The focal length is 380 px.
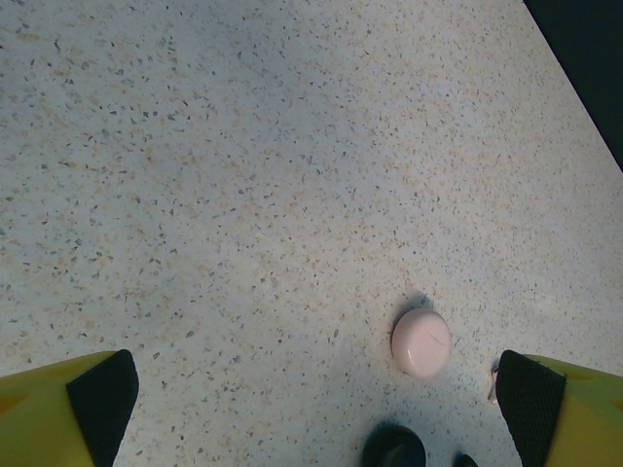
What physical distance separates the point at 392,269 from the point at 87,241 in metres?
0.196

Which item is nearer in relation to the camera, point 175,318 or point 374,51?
point 175,318

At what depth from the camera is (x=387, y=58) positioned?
0.286 m

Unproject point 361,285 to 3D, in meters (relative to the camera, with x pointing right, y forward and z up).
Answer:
(0.035, 0.262, -0.036)

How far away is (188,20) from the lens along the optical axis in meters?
0.204

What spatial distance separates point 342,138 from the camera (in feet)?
0.848

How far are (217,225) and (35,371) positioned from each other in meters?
0.136

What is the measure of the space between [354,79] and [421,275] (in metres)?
0.155

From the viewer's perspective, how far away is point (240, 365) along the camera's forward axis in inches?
8.35

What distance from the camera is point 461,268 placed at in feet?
1.060

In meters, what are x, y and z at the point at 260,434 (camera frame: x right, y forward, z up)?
(-0.029, 0.216, -0.116)

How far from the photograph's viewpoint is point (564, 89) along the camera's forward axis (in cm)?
44.4

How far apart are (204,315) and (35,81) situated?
0.134m

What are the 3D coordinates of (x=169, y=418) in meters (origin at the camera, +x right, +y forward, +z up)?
(-0.072, 0.190, -0.094)

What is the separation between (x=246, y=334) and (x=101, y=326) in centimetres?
7.4

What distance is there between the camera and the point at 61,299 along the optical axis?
168 mm

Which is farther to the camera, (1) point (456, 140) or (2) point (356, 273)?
(1) point (456, 140)

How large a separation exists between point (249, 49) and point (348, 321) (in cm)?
18.2

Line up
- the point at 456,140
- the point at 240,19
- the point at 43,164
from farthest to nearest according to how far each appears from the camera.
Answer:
the point at 456,140 > the point at 240,19 > the point at 43,164

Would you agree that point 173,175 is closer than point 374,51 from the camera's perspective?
Yes

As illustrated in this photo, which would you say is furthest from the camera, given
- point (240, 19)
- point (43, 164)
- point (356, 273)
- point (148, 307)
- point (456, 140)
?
point (456, 140)

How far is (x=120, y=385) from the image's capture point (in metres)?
0.090

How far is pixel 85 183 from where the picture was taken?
0.573ft
